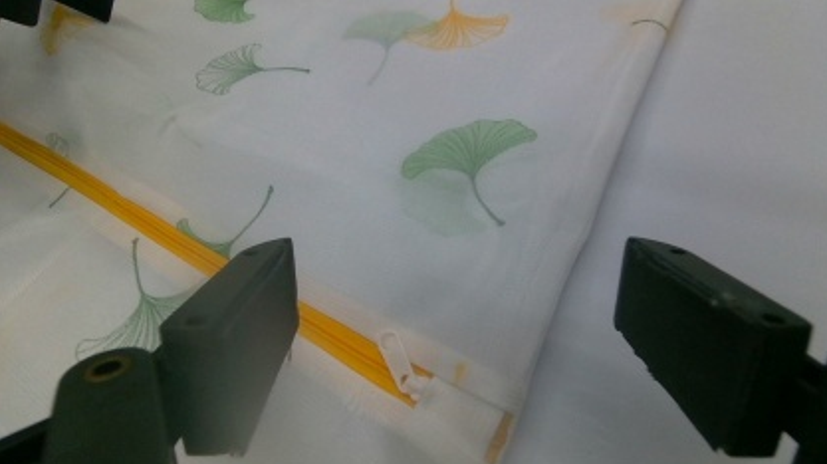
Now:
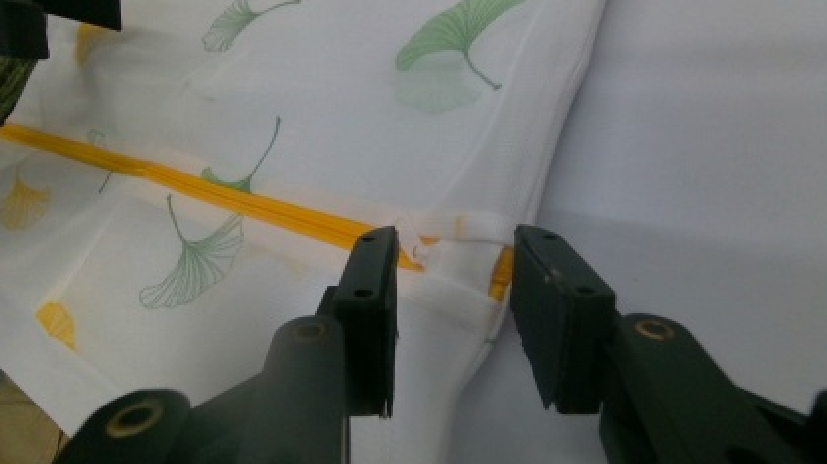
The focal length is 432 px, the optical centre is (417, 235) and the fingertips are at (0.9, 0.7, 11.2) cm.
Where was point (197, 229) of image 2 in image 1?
[160, 283]
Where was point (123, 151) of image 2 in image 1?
[89, 170]
